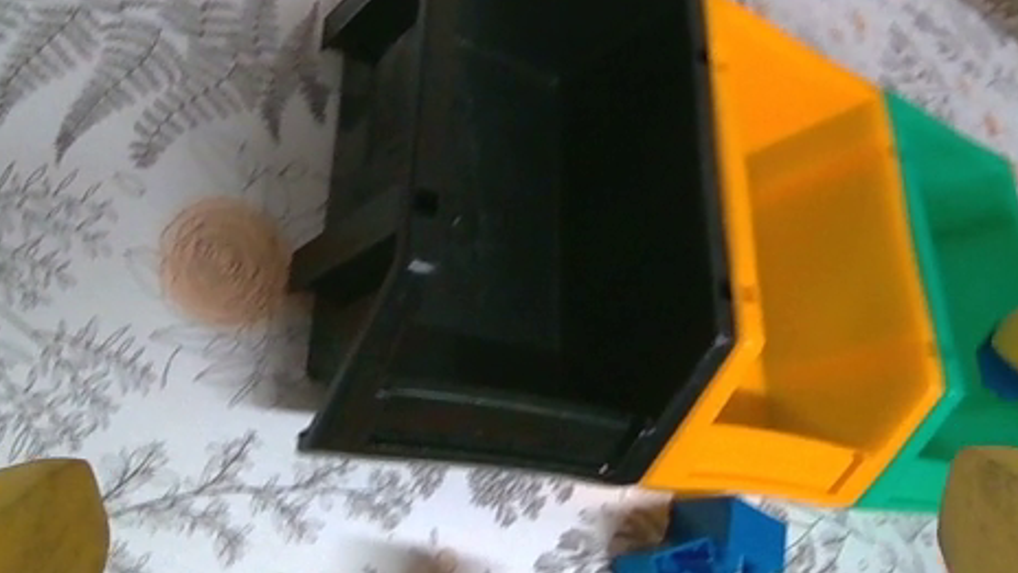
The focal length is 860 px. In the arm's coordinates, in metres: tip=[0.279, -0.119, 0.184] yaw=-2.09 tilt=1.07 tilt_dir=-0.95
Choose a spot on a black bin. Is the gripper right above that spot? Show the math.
Black bin: pixel (543, 156)
Spot straight below the gripper: (112, 560)
Offset right in the image: about 0.137 m
Offset up in the image: about 0.157 m
Image right, in the arm's axes = (cos(yaw), sin(yaw)) = (cos(-2.09), sin(-2.09)) = (-0.496, -0.868)
Image up, in the arm's axes = (-sin(yaw), cos(yaw)) = (0.868, -0.496)
Move = offset right * image right + offset up * image up = 0.137 * (-0.496, -0.868) + 0.157 * (0.868, -0.496) = (0.068, -0.197) m
Goal = tip + move = (0.279, -0.119) + (0.068, -0.197) = (0.347, -0.316) m
Distance to move = sqrt(0.068^2 + (-0.197)^2) = 0.208 m
Lined up (within 0.02 m)? 0.208 >= 0.02, so no
